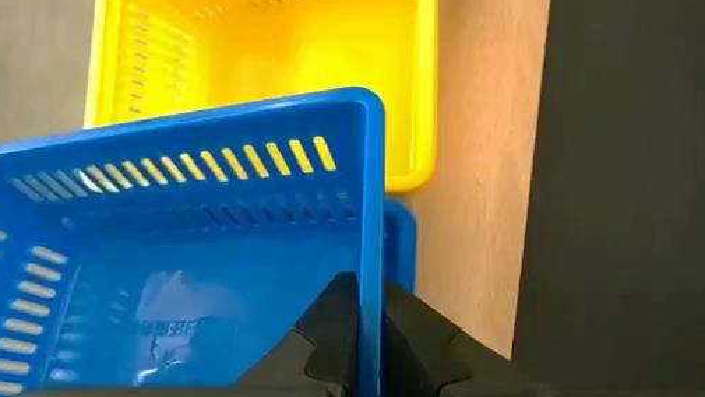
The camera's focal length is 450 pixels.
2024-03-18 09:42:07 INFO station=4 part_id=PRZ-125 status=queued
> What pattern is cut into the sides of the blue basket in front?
Rows of narrow slots
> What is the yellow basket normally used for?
It is used for storing and carrying small items.
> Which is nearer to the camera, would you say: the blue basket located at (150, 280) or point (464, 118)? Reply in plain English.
That would be the blue basket located at (150, 280).
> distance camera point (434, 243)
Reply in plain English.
I'd say 0.222 m.
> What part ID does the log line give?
PRZ-125
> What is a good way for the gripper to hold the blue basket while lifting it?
Pinch the rim firmly and keep it level
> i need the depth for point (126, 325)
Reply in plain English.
Maybe 0.160 m.
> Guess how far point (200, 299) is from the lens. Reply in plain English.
Roughly 0.158 m.
